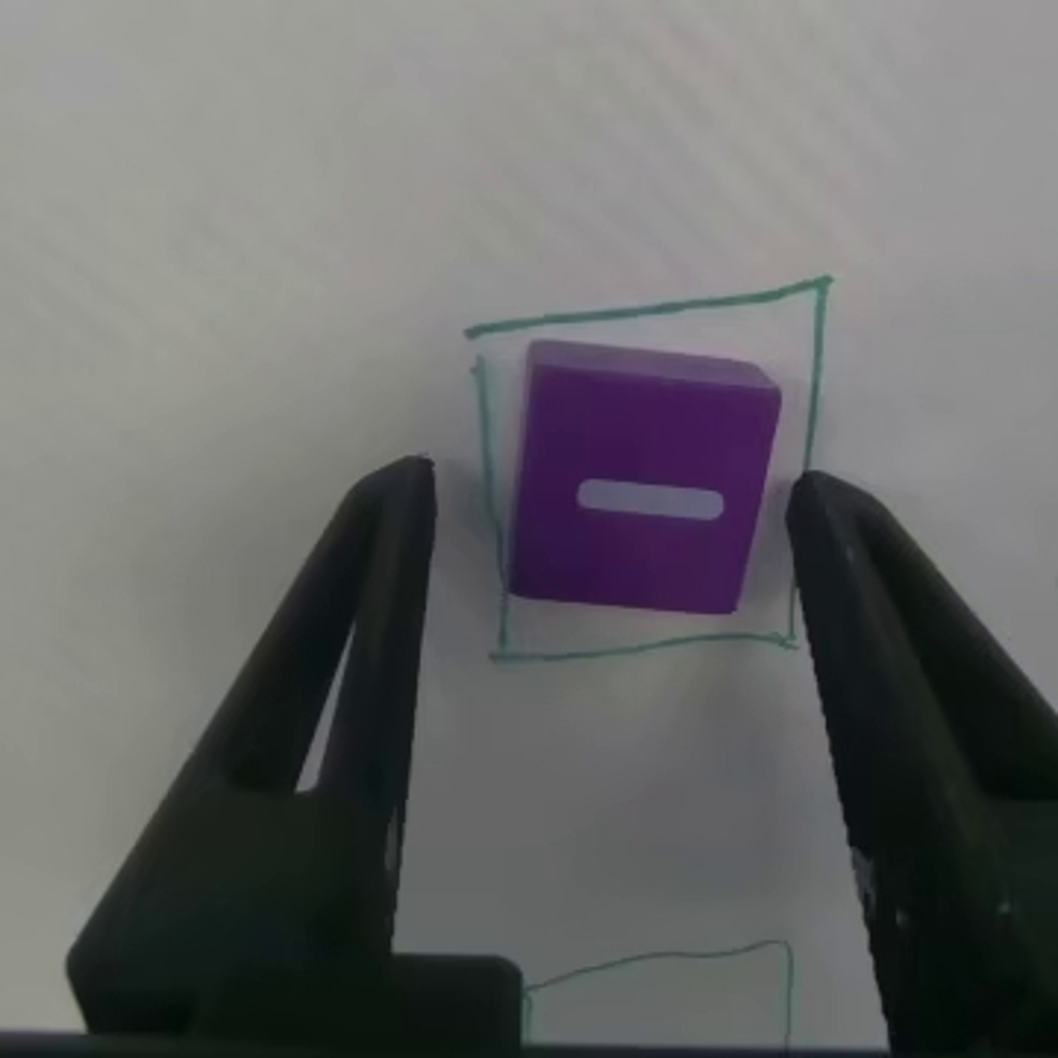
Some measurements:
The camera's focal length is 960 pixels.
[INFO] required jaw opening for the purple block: 3.0 cm
